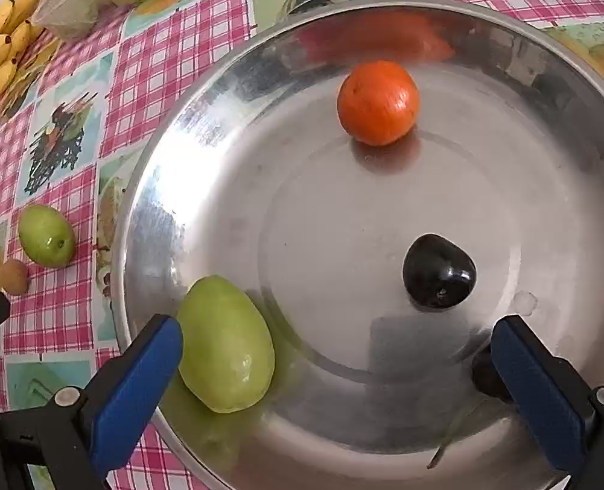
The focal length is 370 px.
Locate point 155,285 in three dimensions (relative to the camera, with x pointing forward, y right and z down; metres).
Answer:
(0.160, -0.067, 0.019)

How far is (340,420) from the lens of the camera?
13.8 centimetres

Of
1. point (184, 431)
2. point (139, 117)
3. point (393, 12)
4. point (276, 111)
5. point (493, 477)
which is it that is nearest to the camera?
point (493, 477)

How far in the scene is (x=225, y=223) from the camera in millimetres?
177

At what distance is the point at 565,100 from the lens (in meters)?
0.123

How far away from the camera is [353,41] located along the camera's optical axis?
0.164m

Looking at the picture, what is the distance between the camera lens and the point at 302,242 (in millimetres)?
164

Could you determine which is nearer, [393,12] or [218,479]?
[218,479]

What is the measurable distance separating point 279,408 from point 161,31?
27.8 centimetres

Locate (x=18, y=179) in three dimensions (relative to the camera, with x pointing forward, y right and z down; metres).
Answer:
(0.262, -0.262, -0.052)

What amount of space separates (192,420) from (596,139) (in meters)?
0.203

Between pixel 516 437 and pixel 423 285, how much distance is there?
0.239 ft

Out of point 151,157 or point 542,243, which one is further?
point 151,157

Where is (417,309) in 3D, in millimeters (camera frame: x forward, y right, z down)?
(141, 46, 26)

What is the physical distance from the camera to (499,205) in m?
0.141

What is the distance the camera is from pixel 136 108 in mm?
228

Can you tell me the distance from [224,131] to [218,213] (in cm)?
4.2

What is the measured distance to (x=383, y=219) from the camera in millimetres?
155

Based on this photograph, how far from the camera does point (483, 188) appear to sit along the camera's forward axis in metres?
0.145

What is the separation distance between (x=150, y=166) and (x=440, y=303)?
140mm

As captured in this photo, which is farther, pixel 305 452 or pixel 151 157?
pixel 151 157

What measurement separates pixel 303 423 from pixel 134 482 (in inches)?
4.25

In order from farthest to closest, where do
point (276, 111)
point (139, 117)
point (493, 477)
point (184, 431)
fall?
1. point (139, 117)
2. point (276, 111)
3. point (184, 431)
4. point (493, 477)
